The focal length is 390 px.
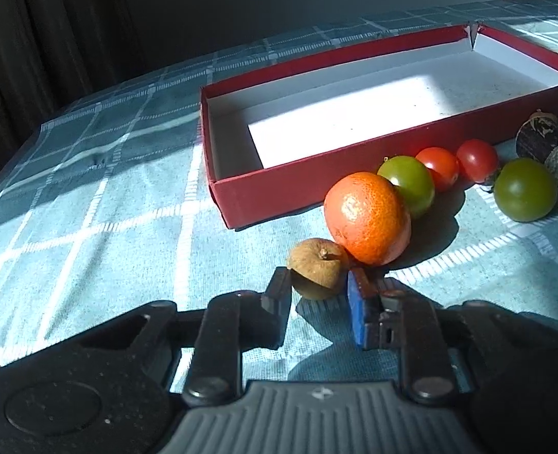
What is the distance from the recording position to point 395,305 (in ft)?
0.33

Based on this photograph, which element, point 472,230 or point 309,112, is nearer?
point 472,230

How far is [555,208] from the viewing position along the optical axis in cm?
17.2

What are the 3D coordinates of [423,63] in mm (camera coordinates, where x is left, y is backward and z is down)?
(-153, -364, -175)

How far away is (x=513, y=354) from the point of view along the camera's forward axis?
65mm

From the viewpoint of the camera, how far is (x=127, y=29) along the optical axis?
44.92 inches

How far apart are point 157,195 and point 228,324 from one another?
0.699 feet

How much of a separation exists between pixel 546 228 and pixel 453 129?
0.09m

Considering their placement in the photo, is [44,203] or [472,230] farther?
[44,203]

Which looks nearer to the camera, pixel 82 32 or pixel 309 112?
pixel 309 112

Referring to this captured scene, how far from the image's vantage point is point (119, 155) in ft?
1.17

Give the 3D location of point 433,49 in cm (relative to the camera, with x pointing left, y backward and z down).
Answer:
(-16.8, -36.6, -19.4)

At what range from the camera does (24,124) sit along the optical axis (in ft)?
2.38

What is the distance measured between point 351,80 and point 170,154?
193mm

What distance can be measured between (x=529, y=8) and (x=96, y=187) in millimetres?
773

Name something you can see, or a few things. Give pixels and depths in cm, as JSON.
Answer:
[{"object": "orange", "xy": [366, 217], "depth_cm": 16.0}, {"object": "small brown fruit", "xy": [317, 267], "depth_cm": 14.8}, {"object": "empty red box", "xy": [280, 186], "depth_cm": 21.3}]

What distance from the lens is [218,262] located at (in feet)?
0.69

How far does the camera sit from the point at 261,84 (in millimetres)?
358
